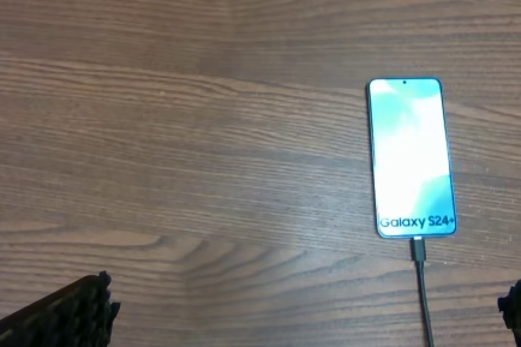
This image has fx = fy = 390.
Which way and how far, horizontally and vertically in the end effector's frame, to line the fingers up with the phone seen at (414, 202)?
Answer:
Go 11.1 cm to the right and 12.5 cm down.
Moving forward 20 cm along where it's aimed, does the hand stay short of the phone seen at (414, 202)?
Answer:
Yes
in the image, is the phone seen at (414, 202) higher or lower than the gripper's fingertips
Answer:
The phone seen at (414, 202) is higher in the image.
